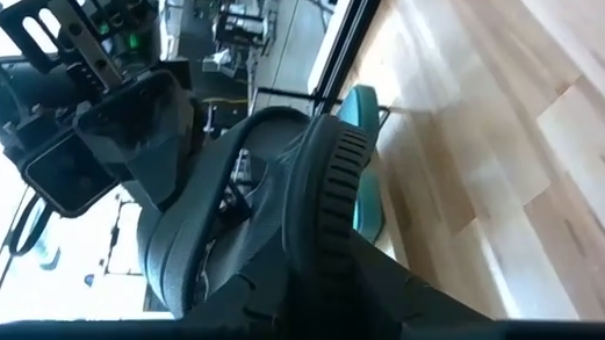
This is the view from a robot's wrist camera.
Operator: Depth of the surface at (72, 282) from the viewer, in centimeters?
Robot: approx. 369.3 cm
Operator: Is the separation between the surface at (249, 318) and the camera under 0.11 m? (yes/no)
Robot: yes
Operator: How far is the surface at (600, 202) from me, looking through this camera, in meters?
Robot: approx. 0.238 m
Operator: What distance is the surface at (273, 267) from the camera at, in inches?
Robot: approx. 3.0 in
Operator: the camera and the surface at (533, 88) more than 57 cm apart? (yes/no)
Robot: no
